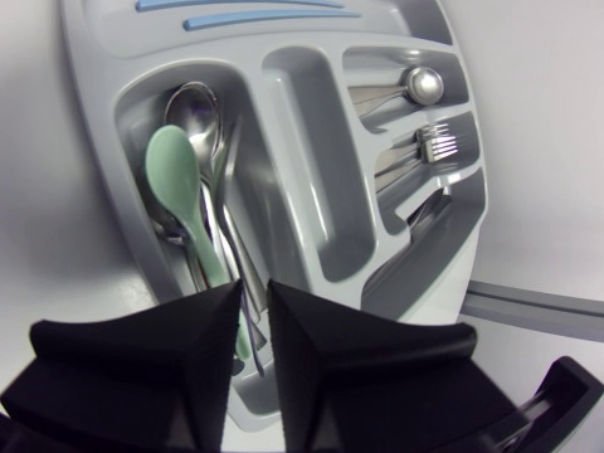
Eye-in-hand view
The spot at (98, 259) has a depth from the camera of one hundred nine millimetres.
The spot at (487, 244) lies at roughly six hundred forty-three millimetres from the camera.
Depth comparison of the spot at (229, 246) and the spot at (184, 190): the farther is the spot at (229, 246).
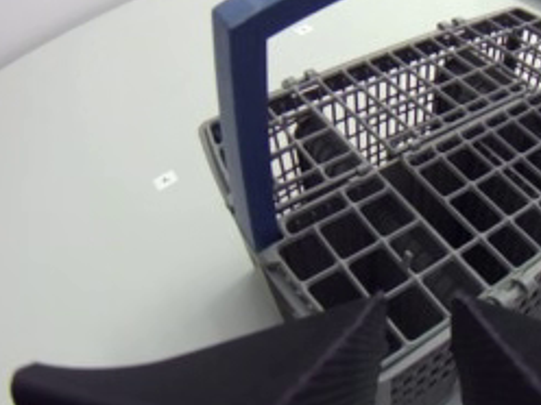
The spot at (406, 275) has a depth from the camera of one hundred sixty-one millimetres.
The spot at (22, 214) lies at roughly four hundred millimetres from the camera.
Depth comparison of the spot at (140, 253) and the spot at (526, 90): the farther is the spot at (140, 253).
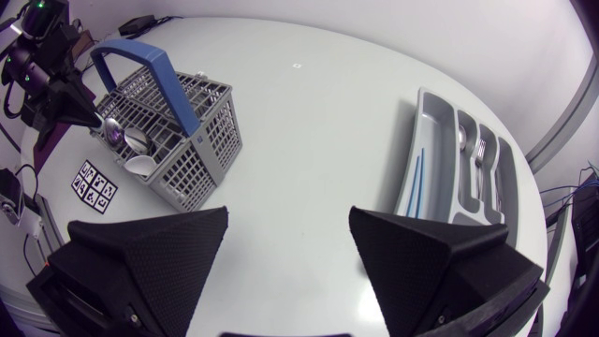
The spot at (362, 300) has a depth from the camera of two hundred ten millimetres.
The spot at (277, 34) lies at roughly five hundred seventy-five millimetres from the camera.
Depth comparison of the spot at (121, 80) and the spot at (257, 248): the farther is the spot at (121, 80).
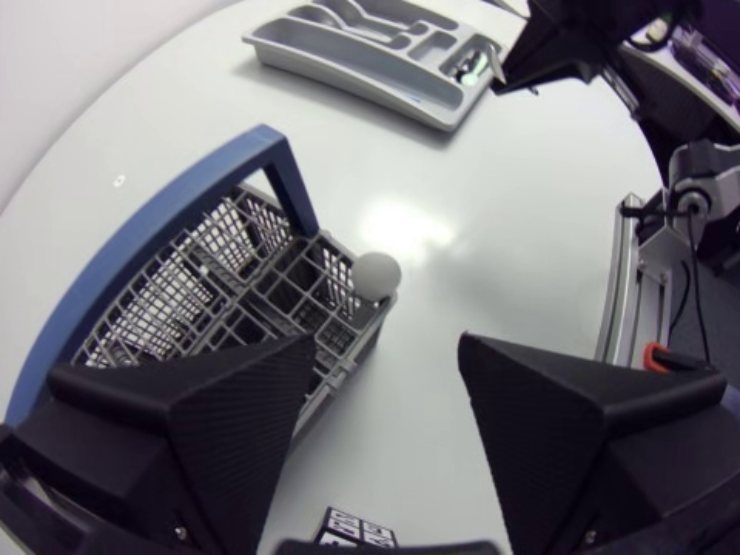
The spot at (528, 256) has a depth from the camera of three hundred fifty-three millimetres.
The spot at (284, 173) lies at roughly one hundred fifty-seven millimetres from the camera.
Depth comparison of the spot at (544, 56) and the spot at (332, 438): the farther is the spot at (332, 438).
